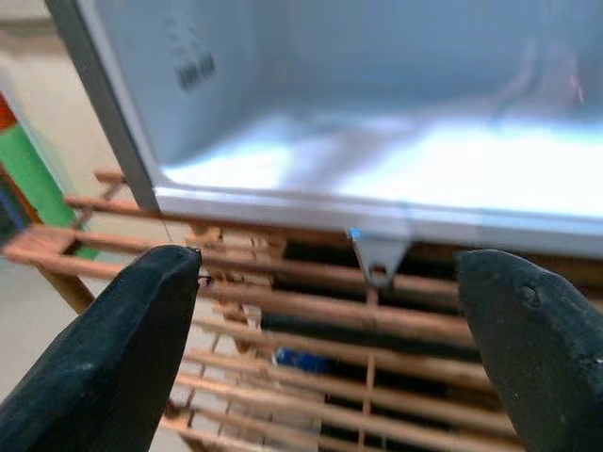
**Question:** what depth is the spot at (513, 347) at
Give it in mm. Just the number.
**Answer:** 77

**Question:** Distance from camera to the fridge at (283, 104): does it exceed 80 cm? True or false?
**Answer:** False.

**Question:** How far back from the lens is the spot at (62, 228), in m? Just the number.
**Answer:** 0.316

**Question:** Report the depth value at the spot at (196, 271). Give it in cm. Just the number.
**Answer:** 9.4

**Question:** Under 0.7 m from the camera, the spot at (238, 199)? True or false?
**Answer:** True.

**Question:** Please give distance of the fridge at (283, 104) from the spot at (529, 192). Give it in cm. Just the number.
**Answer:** 22.3

